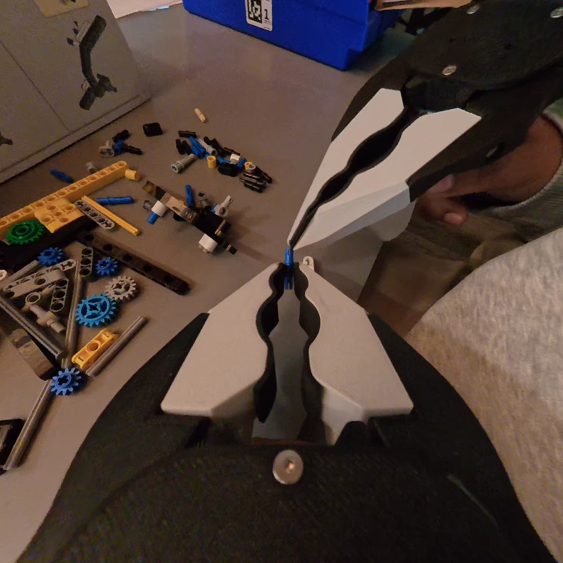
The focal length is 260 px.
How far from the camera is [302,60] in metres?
0.363

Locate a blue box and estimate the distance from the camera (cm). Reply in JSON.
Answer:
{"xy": [284, 16], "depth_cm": 34.4}

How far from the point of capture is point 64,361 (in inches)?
5.73

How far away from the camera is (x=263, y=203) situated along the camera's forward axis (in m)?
0.222

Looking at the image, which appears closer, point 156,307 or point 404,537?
point 404,537

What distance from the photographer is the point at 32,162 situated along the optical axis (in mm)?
220

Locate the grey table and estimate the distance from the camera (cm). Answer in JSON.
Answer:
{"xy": [251, 90], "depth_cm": 31.1}

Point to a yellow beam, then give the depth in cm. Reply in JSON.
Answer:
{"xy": [60, 194], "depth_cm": 20.2}

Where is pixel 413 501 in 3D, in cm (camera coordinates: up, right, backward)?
(-3.9, 2.3, -4.4)

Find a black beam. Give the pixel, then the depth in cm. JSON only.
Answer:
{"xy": [140, 265], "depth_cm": 17.5}

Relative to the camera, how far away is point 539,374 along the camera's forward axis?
0.359 feet

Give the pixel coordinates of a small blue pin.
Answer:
(287, 265)

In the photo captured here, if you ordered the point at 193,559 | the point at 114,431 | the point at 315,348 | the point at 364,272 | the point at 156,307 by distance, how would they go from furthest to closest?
the point at 364,272
the point at 156,307
the point at 315,348
the point at 114,431
the point at 193,559

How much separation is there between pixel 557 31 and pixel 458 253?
0.136m

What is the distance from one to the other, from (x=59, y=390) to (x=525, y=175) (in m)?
0.287

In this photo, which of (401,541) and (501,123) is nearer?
(401,541)

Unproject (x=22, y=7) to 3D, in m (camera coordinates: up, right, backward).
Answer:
(0.189, -0.179, -0.194)

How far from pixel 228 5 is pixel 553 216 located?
0.463 metres

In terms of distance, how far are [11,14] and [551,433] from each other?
38.8cm

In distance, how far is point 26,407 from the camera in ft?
0.450

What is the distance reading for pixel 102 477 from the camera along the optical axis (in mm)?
52

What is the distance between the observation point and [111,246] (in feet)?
0.595
